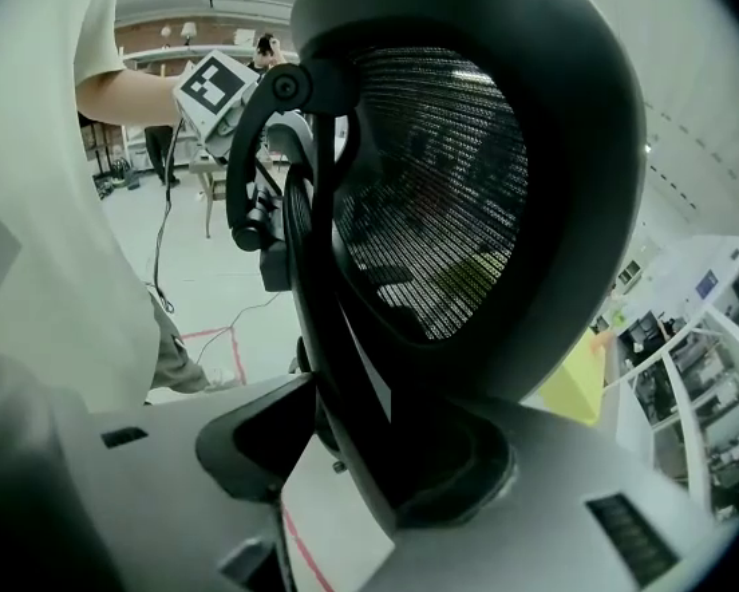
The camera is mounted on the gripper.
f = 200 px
closest to cam between the spot at pixel (216, 197) and the spot at pixel (265, 327)? -> spot at pixel (265, 327)
closest to cam between the spot at pixel (226, 265) and the spot at pixel (242, 367)? -> spot at pixel (242, 367)
closest to cam between the spot at pixel (212, 264) and the spot at pixel (261, 336)? -> spot at pixel (261, 336)
Please give distance of the spot at pixel (242, 367) from the spot at pixel (261, 336). I need it in cm. Leave out the unit. -> 21.6
Find the depth of the spot at pixel (271, 354). I need it in cm. Leave out the unit. -> 108.0
What's the as-the-crow-flies distance from the spot at pixel (226, 265) to the spot at pixel (265, 327) (cm)? Leave out the unit. -> 64.0
I want to know how far the spot at pixel (216, 197) is from the spot at pixel (271, 354). I need it in cm. Leave out the unit. -> 142.1
